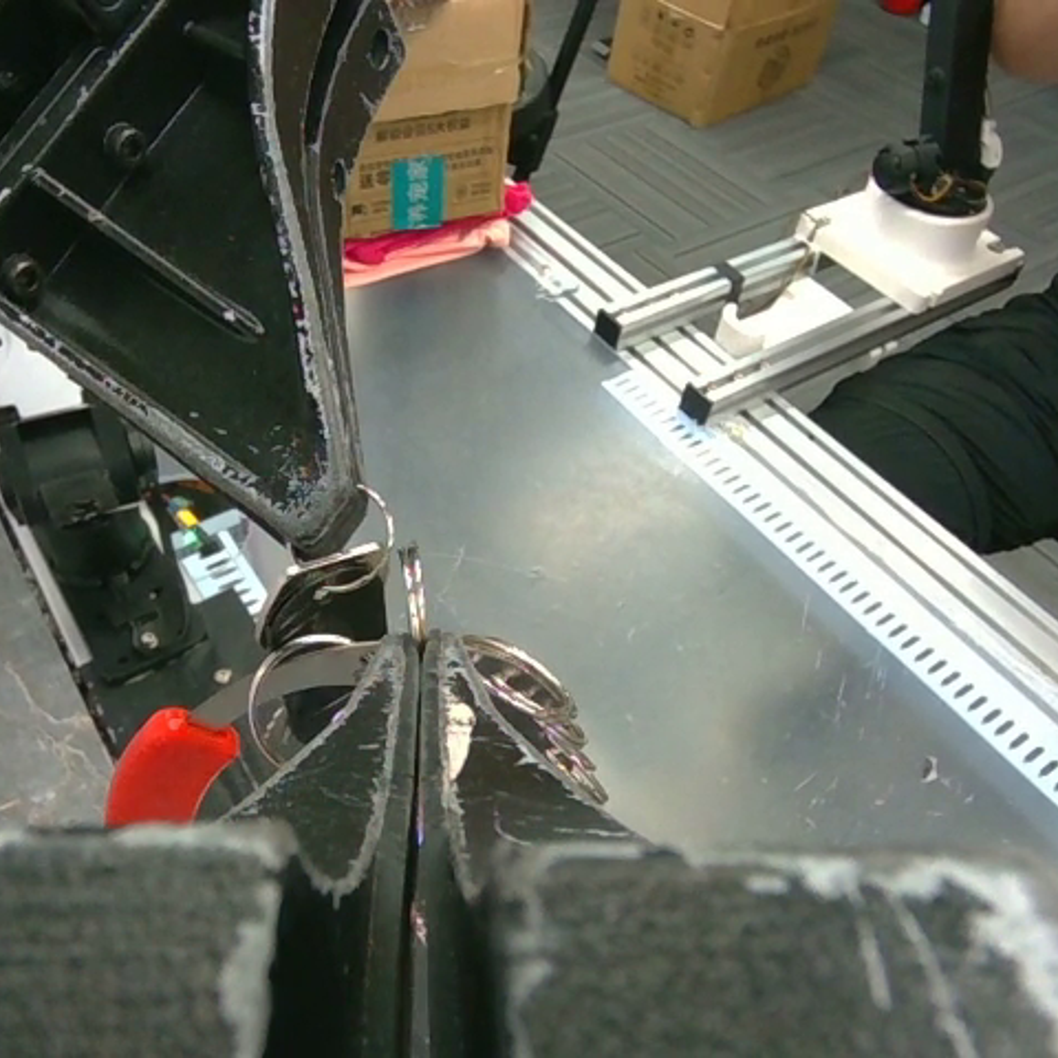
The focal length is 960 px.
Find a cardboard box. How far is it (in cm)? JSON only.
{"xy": [710, 56], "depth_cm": 270.7}
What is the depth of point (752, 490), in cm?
72.7
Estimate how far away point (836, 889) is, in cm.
3.2
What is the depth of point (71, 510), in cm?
54.2
